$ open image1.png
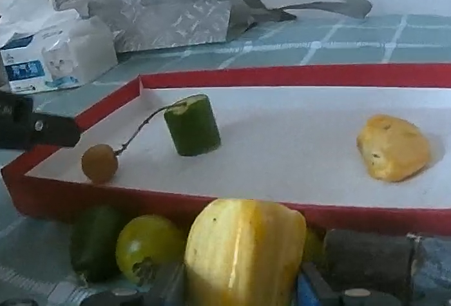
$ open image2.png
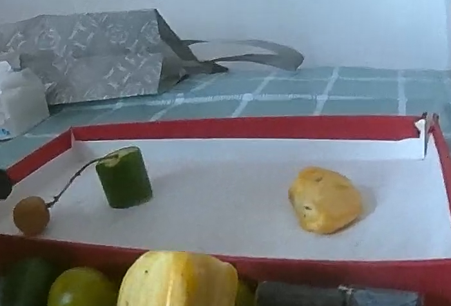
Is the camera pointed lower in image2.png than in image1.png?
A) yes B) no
B
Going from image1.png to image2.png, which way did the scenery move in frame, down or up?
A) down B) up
A
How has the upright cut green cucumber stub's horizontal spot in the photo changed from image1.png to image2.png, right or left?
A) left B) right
A
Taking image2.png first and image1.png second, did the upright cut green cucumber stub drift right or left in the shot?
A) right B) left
A
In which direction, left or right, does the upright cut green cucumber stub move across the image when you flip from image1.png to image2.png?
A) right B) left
B
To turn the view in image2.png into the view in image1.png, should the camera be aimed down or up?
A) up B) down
B
